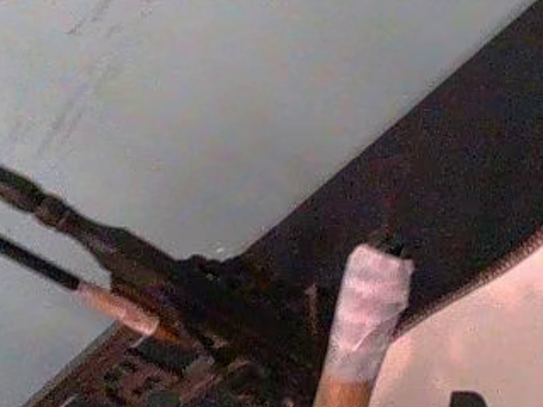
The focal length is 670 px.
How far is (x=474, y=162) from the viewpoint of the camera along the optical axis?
13.39 inches

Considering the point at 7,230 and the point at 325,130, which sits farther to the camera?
the point at 7,230

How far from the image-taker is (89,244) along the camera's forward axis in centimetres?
27.3

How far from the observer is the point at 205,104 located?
42.5 cm

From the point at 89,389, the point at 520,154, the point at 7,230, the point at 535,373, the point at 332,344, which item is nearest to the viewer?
the point at 332,344

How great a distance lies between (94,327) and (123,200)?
0.151 m

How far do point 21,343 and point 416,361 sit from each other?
1.342 feet

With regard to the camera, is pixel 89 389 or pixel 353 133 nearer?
pixel 89 389

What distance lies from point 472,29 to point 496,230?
0.143 metres

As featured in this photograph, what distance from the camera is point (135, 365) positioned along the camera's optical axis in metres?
0.330

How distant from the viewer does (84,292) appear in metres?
0.276

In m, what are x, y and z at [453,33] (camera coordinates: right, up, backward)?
(0.107, 0.100, -0.390)

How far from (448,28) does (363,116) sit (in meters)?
0.076

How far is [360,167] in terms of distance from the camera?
430 millimetres

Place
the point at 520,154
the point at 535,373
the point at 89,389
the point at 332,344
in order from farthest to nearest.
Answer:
the point at 89,389 > the point at 520,154 > the point at 535,373 > the point at 332,344

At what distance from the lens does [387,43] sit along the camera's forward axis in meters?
0.395

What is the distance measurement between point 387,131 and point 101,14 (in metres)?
0.187

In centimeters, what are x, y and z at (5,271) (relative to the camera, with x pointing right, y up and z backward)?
(-20.9, -5.4, -53.1)

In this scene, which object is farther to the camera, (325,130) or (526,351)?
(325,130)

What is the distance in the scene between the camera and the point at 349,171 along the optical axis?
438 millimetres

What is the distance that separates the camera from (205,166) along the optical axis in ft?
1.498

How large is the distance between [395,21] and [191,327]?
0.706 ft

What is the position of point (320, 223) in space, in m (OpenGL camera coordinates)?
(0.032, -0.013, -0.435)
